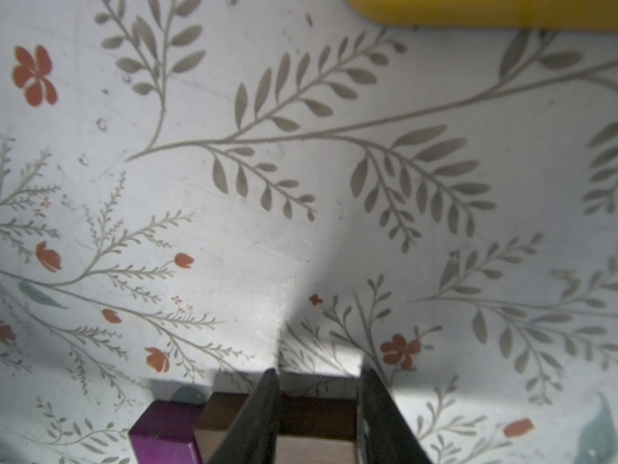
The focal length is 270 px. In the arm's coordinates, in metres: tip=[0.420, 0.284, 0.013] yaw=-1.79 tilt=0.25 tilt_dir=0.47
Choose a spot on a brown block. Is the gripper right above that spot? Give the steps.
Brown block: pixel (315, 414)
Spot straight below the gripper: (325, 378)
Gap right in the image ≈ -0.002 m
Gap up in the image ≈ -0.010 m
Image right, in the arm's axes = (cos(yaw), sin(yaw)) = (cos(-1.79), sin(-1.79)) = (-0.217, -0.976)
Image up, in the arm's axes = (-sin(yaw), cos(yaw)) = (0.976, -0.217)
Move = gap right × image right + gap up × image up = -0.002 × (-0.217, -0.976) + (-0.010) × (0.976, -0.217) = (-0.009, 0.004) m
Goal = tip + move = (0.420, 0.284) + (-0.009, 0.004) = (0.411, 0.288) m
Distance to move = √((-0.009)² + 0.004²) = 0.010 m
Lined up (within 0.02 m)? 0.010 < 0.02, so yes
